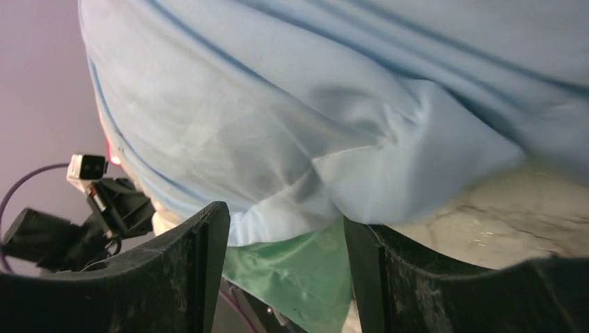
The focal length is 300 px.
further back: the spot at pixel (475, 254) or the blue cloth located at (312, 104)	the spot at pixel (475, 254)
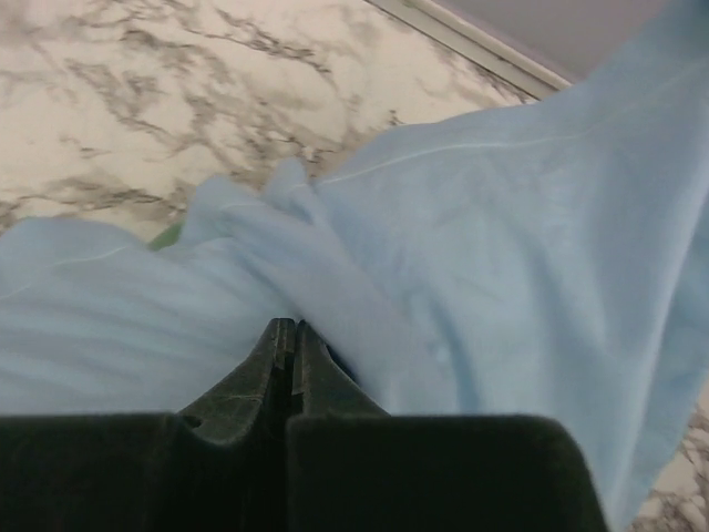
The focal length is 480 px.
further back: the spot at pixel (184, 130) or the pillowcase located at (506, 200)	the spot at pixel (184, 130)
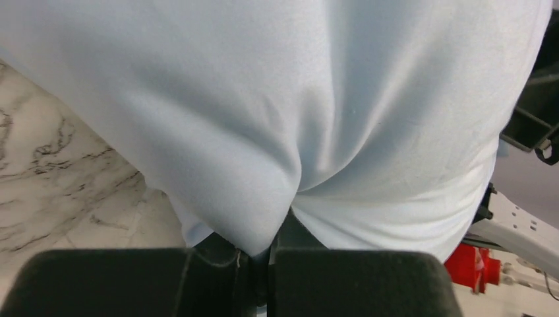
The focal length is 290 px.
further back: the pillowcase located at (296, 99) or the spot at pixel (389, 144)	the spot at pixel (389, 144)
